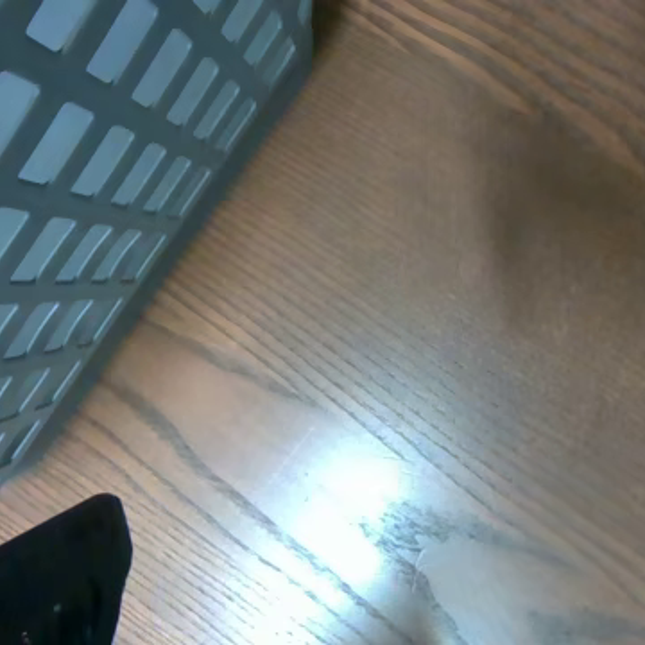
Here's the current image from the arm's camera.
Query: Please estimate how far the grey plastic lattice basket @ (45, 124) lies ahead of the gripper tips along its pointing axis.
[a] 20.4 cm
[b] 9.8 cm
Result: [b] 9.8 cm
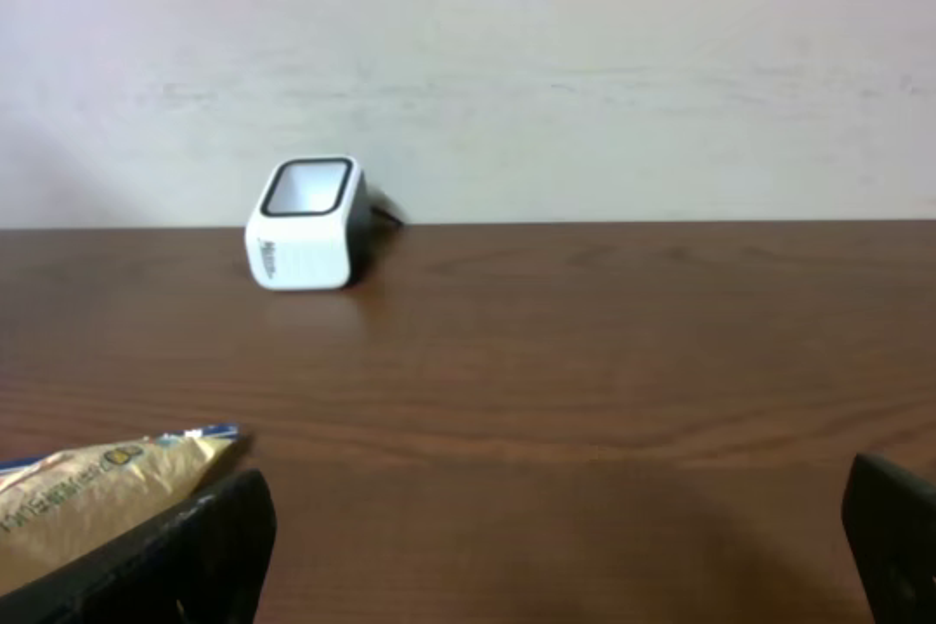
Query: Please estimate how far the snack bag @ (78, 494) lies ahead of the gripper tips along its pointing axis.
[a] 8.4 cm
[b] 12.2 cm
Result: [b] 12.2 cm
